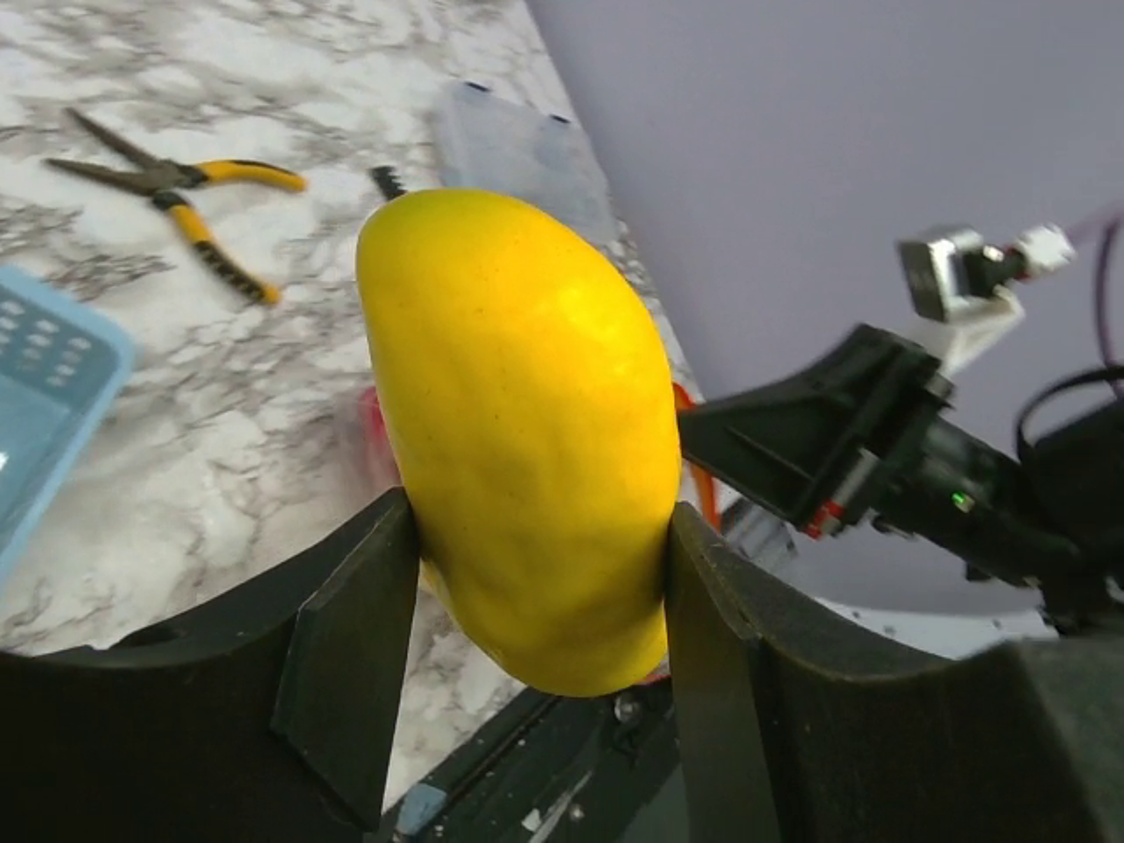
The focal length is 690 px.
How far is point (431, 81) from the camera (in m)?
0.681
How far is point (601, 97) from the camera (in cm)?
86.2
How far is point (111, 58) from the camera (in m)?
0.455
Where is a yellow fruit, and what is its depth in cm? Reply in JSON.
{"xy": [520, 360], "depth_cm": 11.1}
